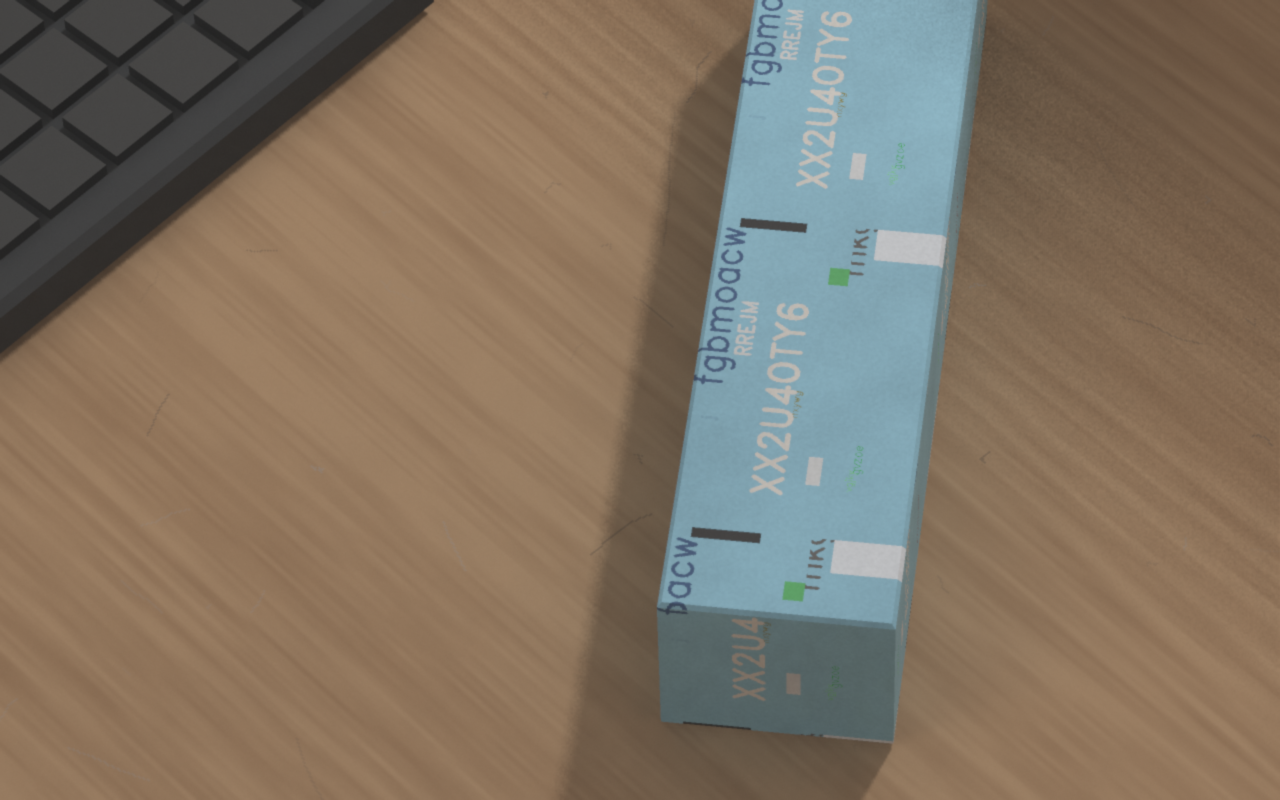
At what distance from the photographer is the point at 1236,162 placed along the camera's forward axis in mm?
1221

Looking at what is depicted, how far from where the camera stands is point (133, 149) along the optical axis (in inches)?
47.63

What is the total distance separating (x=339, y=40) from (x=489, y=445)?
103 mm

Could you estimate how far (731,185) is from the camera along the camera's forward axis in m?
1.170

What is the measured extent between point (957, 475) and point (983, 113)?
0.095 m

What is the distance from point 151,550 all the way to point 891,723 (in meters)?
0.152

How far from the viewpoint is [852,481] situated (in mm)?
1123

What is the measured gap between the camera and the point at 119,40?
1226mm

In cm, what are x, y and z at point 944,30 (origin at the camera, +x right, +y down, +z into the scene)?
(6.1, -7.4, 119.4)

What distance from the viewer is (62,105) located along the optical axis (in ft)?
3.991

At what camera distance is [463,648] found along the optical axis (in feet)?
3.769

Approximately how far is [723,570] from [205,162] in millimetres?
168

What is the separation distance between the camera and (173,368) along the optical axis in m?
1.194

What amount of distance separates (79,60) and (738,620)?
8.23 inches

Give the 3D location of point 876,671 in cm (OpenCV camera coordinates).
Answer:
(4.4, 5.1, 111.4)

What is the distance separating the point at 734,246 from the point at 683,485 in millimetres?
60

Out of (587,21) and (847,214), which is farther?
(587,21)

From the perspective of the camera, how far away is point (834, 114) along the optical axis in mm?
1180

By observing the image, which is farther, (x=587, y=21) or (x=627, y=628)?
(x=587, y=21)

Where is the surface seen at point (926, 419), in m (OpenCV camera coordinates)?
(0.055, 0.004, 1.147)

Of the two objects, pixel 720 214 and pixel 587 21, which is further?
pixel 587 21
